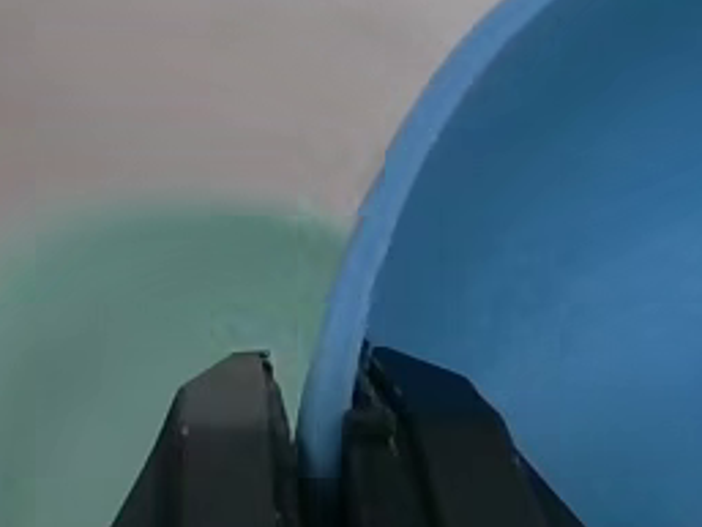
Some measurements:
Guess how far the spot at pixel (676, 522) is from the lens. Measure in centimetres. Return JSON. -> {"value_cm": 13.5}
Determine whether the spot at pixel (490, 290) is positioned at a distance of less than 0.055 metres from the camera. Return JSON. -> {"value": false}
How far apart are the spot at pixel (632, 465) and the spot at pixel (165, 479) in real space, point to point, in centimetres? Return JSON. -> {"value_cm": 7.8}
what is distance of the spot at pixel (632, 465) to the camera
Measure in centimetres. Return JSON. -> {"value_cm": 13.4}
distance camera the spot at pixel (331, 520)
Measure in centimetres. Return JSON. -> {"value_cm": 7.7}
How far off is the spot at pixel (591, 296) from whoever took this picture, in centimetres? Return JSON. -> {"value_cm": 12.9}
